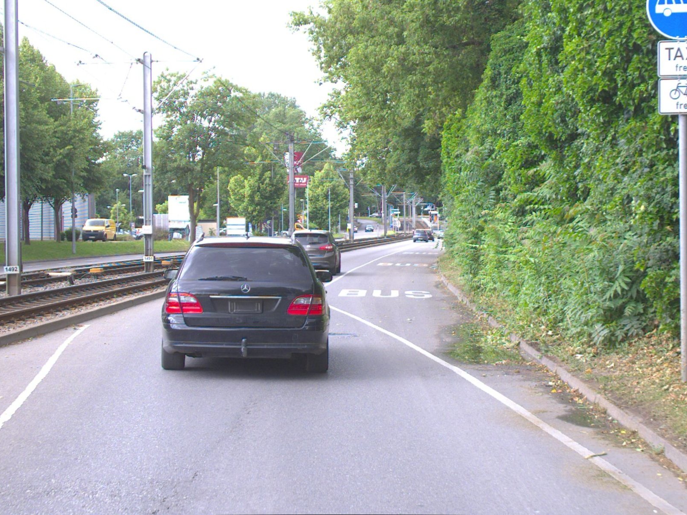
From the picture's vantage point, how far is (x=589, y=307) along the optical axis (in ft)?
54.5

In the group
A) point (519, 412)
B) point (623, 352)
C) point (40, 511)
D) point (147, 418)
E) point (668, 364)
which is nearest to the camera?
point (40, 511)

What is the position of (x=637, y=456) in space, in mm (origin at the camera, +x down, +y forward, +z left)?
(1367, 10205, -2036)

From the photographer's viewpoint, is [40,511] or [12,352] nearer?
[40,511]

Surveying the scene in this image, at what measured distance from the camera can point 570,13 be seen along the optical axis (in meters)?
15.1

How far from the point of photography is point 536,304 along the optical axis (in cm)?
2178

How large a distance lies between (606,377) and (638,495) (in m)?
5.49

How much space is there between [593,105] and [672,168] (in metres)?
1.89

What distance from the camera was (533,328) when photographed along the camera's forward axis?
1984cm

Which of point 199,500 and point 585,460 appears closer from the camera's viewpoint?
point 199,500

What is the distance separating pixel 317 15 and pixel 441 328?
13592 millimetres

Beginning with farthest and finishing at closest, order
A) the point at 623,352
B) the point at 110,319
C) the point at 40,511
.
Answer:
1. the point at 110,319
2. the point at 623,352
3. the point at 40,511

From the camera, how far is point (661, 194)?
45.9 ft

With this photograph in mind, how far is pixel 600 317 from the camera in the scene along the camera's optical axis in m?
16.0

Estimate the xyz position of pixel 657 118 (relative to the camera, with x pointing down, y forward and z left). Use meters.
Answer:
(-1.36, 14.47, -3.09)

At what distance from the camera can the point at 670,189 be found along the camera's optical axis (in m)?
13.9

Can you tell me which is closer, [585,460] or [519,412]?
[585,460]

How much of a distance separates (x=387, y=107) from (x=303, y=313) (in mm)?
20143

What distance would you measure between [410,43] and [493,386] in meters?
20.2

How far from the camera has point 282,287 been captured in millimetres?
14415

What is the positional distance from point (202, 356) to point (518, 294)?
1019 cm

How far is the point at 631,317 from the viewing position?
1578 centimetres

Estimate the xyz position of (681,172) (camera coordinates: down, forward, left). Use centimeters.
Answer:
(-77, 1344, -308)
